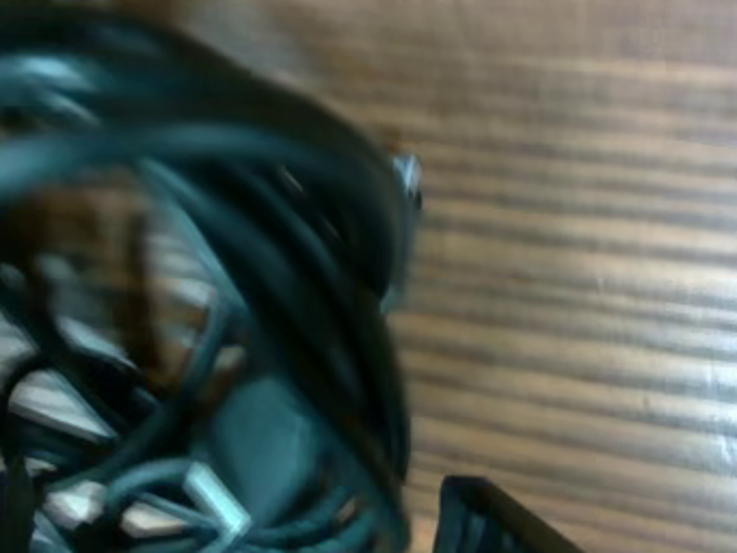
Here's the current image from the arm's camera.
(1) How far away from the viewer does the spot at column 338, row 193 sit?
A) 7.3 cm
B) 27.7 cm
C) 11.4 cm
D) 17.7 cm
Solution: C) 11.4 cm
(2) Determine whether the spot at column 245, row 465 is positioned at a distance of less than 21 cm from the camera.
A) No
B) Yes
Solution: B) Yes
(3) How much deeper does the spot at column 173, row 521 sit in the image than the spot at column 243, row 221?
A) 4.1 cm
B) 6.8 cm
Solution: A) 4.1 cm
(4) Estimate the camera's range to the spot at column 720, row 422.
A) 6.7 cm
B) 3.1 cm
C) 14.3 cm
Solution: C) 14.3 cm
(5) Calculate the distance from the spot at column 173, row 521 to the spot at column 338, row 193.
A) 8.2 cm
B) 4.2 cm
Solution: A) 8.2 cm
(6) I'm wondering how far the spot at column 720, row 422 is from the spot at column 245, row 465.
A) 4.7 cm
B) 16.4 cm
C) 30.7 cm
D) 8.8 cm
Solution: D) 8.8 cm
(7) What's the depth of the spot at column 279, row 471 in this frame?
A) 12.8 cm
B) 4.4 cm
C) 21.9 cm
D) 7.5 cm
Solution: A) 12.8 cm
